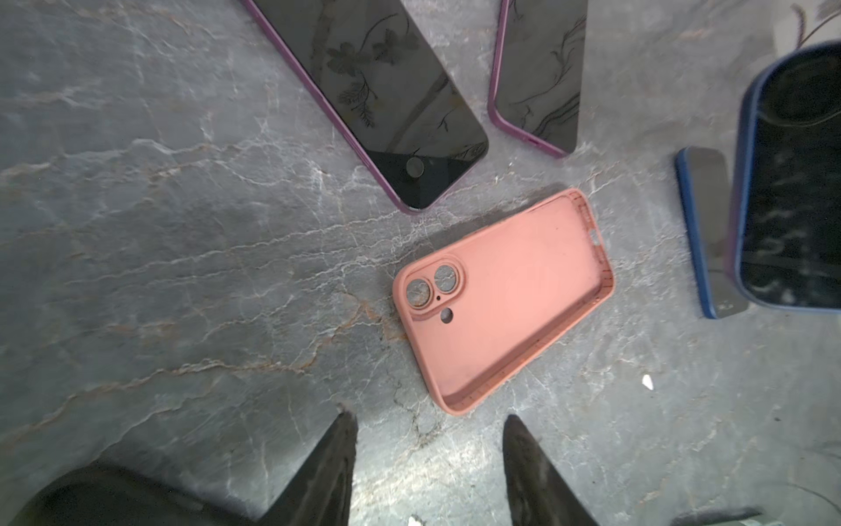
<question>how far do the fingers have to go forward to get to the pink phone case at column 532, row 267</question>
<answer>4.0 inches along the approach axis.</answer>
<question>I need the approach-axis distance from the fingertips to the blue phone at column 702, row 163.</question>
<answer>About 8.4 inches, forward only.</answer>
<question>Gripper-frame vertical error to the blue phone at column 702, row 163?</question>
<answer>I'd say 1.6 inches up.</answer>
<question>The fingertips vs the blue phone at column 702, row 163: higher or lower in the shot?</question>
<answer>The fingertips are lower in the shot.</answer>
